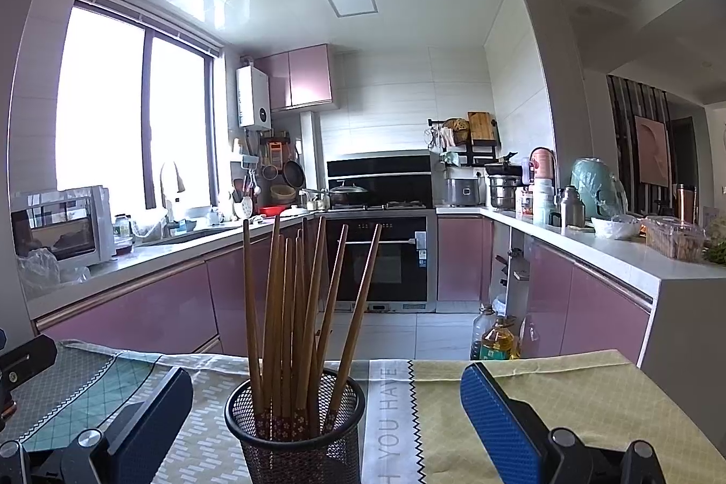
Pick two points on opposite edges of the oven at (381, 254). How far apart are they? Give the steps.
True span ~ 76.4 cm
Edges: (381, 209), (381, 311)
Span in the image = 311 - 209 = 102 px
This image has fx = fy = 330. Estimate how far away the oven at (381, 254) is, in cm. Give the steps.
Depth = focal length * true span / span in the image = 330 * 76.4 / 102 = 247.2 cm
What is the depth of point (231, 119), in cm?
226.6
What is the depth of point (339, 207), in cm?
254.0
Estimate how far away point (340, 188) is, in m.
2.523
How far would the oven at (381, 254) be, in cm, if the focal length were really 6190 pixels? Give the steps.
Depth = focal length * true span / span in the image = 6190 * 76.4 / 102 = 4636.4 cm
